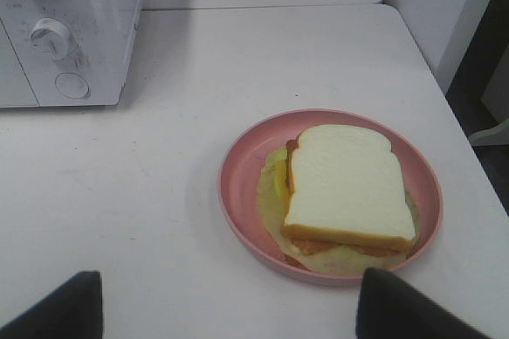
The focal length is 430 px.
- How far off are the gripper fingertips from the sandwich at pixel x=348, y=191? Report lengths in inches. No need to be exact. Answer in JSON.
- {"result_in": 11}
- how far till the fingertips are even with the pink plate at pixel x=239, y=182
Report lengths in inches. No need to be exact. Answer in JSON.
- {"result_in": 12}
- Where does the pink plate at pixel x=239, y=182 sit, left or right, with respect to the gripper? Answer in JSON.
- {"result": "right"}
